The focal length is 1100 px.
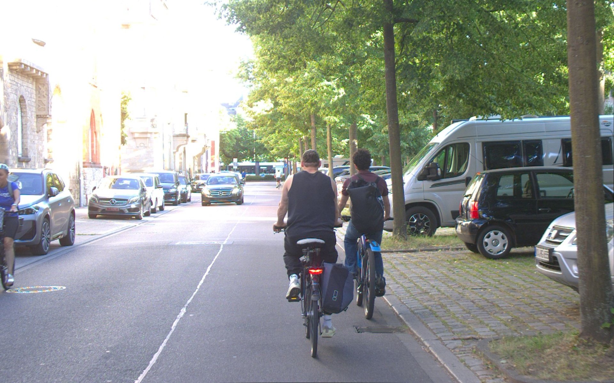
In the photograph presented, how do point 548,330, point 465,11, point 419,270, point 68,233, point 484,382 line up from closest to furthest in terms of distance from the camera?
point 484,382
point 548,330
point 419,270
point 465,11
point 68,233

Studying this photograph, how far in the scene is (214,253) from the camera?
65.3ft

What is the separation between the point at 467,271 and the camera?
1589 cm

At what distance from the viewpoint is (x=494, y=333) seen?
1015cm

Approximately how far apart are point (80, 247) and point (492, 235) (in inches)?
357

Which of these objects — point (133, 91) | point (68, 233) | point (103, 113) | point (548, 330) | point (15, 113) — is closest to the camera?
point (548, 330)

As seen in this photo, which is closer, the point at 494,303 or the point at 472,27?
the point at 494,303

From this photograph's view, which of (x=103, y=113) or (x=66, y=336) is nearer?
(x=66, y=336)

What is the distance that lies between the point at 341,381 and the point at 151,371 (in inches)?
59.8

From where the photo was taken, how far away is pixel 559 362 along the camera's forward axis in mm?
8008

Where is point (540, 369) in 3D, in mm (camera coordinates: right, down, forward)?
(1717, 1315, 7969)

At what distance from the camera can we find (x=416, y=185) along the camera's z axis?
73.0ft

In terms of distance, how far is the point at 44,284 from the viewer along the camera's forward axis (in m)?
15.2

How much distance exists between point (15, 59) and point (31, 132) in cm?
352

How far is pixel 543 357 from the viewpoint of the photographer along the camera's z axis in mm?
8262

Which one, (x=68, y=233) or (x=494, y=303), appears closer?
(x=494, y=303)

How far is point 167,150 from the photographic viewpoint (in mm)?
77844

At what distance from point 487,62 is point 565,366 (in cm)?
1254

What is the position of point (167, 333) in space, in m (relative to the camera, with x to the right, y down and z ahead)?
(-1.32, 1.39, 10.54)

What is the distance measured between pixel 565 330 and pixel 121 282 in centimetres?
721

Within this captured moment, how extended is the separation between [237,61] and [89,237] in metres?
32.4

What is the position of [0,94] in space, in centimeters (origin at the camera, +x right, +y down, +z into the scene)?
(-883, -268, 3177)

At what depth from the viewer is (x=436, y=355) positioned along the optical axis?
31.0 feet
